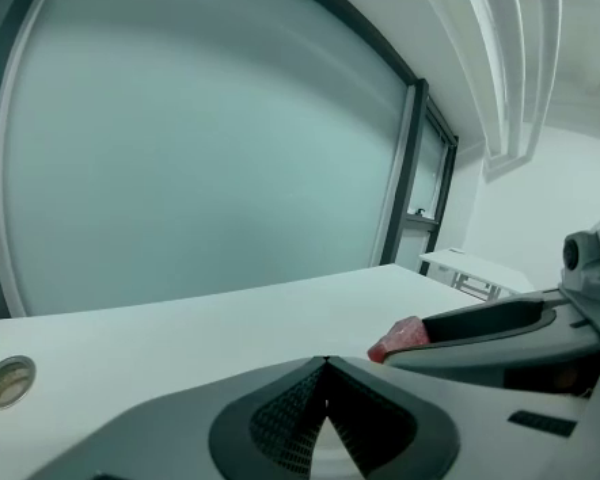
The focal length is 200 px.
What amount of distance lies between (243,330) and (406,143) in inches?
48.67

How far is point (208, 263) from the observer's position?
60.9 cm

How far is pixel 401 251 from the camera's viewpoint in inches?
55.37

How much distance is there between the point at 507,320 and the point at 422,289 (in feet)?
1.266

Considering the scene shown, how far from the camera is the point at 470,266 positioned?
0.834 metres

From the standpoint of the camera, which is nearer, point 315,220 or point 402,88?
point 315,220

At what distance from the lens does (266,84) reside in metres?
0.562

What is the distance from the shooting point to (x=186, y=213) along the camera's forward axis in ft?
1.759

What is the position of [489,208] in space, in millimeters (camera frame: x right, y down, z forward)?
(2285, -451, 1897)

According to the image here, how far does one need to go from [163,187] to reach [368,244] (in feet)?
3.273

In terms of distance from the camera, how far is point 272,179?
0.672 meters

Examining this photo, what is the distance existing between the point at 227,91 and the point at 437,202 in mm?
1808

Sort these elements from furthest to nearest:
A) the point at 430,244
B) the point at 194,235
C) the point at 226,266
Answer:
the point at 430,244 → the point at 226,266 → the point at 194,235

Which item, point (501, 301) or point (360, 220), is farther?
point (360, 220)

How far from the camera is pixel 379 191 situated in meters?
1.059

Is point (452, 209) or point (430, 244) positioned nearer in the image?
point (452, 209)

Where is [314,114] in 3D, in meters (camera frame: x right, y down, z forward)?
(0.043, -0.459, 0.694)

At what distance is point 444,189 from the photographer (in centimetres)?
155.3

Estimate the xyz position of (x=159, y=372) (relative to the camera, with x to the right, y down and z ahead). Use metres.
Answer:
(-0.134, 0.118, 0.150)

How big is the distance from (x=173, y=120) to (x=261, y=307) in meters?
0.507

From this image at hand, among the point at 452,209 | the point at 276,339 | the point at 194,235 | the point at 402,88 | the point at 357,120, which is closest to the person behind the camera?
the point at 276,339

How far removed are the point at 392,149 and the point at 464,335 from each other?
1.163 meters

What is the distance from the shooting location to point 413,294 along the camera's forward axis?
398mm
